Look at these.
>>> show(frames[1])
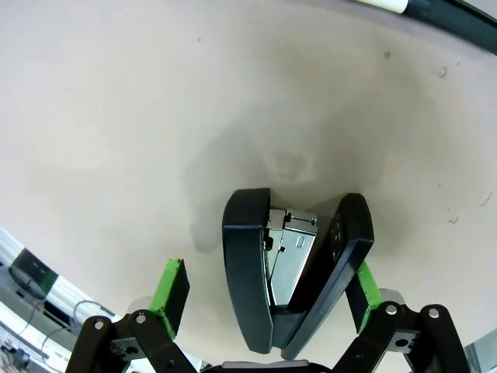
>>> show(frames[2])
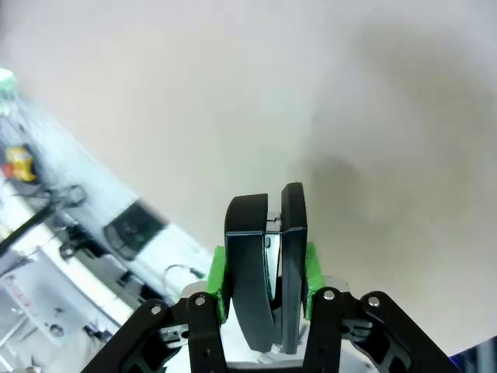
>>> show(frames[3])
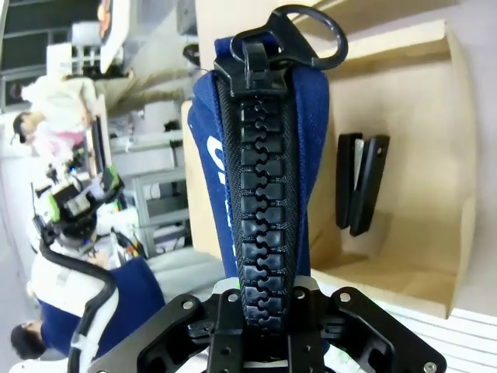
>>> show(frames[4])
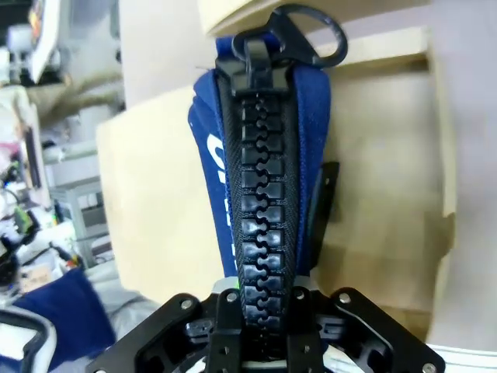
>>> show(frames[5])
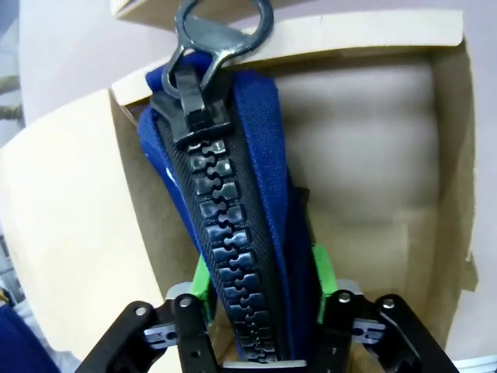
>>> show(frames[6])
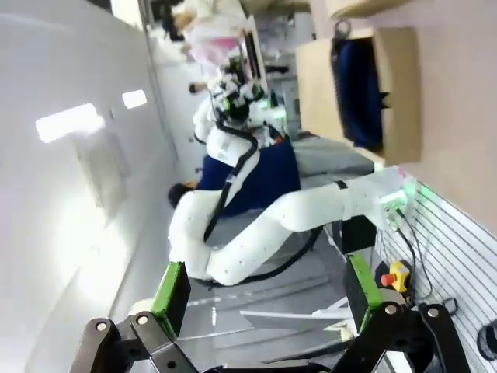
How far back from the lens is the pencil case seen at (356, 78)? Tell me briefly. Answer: I'd estimate 46.9 cm.
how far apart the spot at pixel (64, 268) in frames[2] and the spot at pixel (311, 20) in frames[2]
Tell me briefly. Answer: Around 90.7 cm.
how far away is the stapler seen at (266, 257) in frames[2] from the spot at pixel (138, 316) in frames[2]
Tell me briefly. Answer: Looks like 6.0 cm.
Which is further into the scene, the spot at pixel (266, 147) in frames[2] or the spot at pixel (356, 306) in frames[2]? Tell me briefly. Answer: The spot at pixel (266, 147) in frames[2] is the more distant one.
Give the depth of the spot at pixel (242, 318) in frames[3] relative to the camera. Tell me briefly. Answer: I'd estimate 9.6 cm.
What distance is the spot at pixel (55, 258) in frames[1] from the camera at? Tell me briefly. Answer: 19.7 cm, roughly.
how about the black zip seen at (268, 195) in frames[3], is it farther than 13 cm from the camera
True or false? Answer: false
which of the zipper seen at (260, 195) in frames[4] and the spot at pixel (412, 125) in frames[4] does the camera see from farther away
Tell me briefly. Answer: The spot at pixel (412, 125) in frames[4], I'd say.
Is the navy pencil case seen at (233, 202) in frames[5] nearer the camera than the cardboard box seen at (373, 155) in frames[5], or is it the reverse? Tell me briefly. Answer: Looks like the navy pencil case.
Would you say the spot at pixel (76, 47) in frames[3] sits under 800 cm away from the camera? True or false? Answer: true
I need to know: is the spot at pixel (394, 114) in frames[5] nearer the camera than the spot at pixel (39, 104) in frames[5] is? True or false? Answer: true
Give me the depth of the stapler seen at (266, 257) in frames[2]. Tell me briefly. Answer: Somewhere near 12.3 cm.
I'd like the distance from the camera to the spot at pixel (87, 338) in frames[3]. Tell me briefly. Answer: About 40.5 cm.
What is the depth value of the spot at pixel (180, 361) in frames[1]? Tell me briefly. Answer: 7.6 cm or so.
